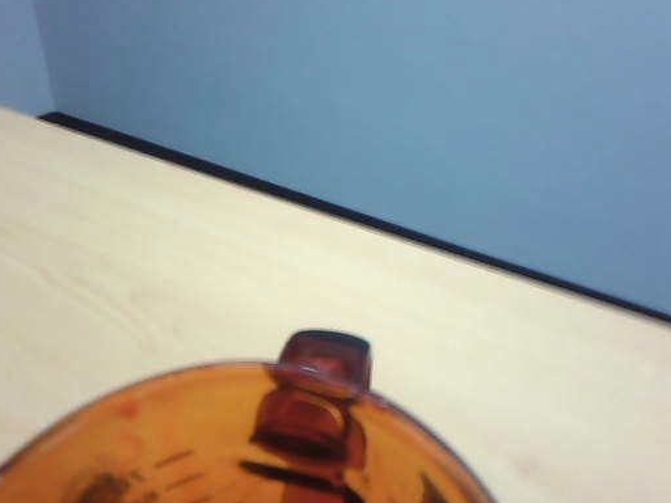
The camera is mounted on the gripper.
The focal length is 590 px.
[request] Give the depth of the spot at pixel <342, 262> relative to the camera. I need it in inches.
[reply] 20.2in
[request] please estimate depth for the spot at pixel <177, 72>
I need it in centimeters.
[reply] 199.2cm
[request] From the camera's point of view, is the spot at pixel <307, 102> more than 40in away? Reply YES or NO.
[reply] YES
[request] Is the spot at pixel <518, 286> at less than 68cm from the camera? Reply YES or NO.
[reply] YES
